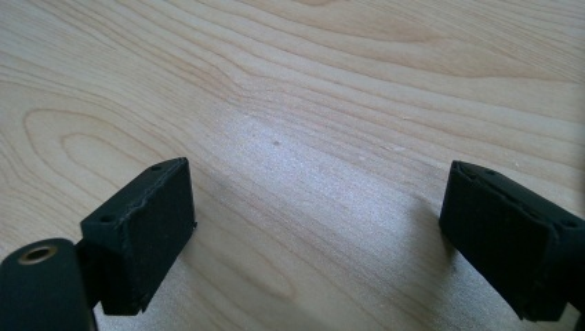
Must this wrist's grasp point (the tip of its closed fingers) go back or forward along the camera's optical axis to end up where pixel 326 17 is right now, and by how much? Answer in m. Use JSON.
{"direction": "forward", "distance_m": 0.032}

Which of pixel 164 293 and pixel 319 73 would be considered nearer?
pixel 164 293

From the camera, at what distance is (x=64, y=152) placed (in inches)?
4.37

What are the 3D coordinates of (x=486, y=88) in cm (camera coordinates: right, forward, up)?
(8.2, 12.5, 3.3)

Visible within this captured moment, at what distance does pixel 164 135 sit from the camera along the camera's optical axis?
0.376 feet

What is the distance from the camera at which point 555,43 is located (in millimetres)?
137

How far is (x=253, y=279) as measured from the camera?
0.302 feet

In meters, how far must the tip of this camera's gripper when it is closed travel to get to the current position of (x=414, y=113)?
0.051

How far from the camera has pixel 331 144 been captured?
0.372 ft

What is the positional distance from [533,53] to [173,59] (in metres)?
0.162

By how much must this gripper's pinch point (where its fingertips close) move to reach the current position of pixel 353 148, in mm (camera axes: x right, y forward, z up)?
(15, 0, 15)

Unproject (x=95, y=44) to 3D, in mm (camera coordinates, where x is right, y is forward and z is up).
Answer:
(-90, 136, 56)

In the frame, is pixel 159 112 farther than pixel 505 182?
Yes

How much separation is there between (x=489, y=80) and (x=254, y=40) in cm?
10.4

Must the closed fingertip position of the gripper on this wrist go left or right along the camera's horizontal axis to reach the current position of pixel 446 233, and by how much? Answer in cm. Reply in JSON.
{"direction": "right", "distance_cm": 4.1}

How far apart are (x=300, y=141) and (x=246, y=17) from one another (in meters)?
0.074

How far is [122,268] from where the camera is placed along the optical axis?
0.199 feet

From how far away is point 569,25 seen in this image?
14.3 cm

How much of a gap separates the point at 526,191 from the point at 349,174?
0.051 m

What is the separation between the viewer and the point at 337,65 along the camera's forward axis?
0.430ft

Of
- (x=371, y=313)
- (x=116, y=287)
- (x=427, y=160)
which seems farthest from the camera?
(x=427, y=160)

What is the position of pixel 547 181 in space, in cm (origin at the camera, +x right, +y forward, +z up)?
(9.2, 10.7, -0.5)

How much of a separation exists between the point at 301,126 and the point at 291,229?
0.041 m

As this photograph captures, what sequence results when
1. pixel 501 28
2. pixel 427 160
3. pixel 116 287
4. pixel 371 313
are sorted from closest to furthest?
pixel 116 287, pixel 371 313, pixel 427 160, pixel 501 28

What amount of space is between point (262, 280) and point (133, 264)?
41 mm

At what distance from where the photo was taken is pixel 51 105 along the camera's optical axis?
0.397 ft

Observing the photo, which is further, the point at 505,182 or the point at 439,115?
the point at 439,115
